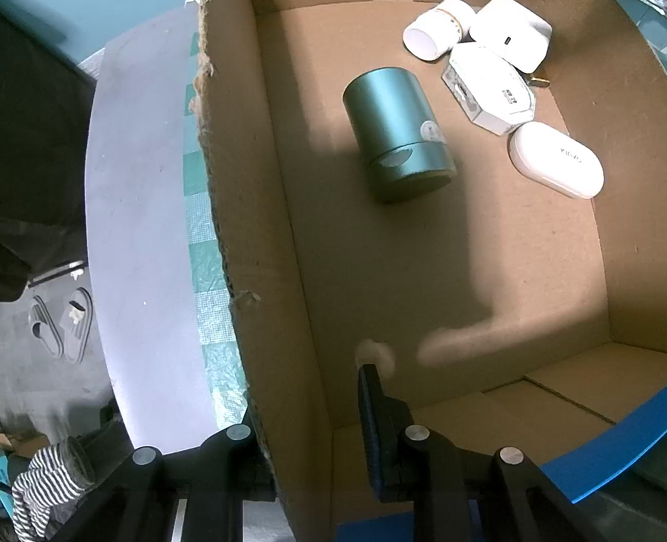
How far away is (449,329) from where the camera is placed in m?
0.165

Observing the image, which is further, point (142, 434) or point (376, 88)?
point (142, 434)

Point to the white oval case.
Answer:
(557, 159)

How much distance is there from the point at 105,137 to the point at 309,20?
17.2cm

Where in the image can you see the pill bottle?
[437, 28]

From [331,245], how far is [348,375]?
71 mm

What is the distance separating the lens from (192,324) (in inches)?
6.49

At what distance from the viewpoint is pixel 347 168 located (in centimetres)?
17.0

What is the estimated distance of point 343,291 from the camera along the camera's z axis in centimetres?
16.7

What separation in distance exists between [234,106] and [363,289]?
0.370 feet

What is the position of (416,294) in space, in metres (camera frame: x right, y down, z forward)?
(0.045, 0.013, 0.166)

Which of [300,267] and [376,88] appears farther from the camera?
[300,267]

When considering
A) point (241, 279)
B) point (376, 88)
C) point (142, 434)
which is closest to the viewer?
point (241, 279)

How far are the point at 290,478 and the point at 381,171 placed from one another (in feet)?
0.409

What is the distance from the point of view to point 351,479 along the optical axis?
10.5cm

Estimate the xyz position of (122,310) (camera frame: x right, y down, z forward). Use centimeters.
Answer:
(-13.2, 2.3, 16.5)

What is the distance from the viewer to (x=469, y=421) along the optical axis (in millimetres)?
129

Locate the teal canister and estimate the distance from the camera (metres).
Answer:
(398,135), 0.130 metres

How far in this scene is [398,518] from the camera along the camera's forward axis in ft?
0.240

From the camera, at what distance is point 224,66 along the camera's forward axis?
0.076m
